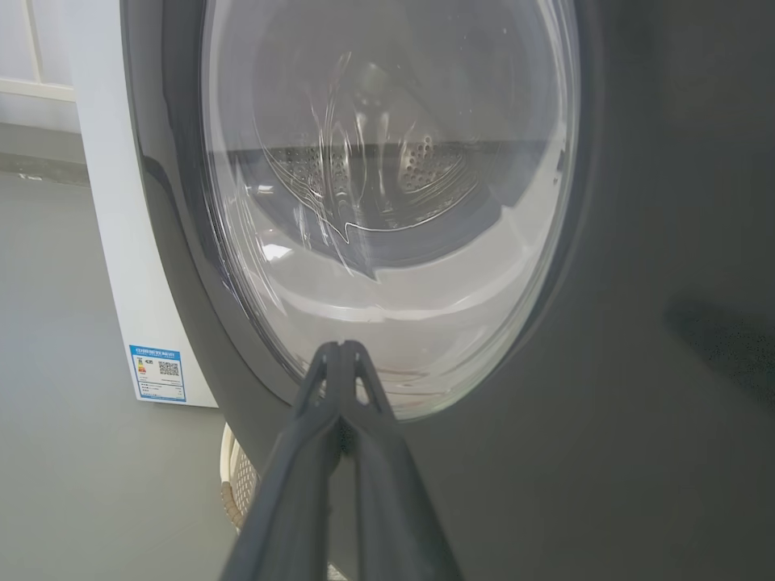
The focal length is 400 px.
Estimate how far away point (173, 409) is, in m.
0.59
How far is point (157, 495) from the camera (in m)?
0.49
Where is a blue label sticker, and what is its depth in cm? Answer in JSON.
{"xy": [157, 361], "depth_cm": 53.3}
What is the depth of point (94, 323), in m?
0.71
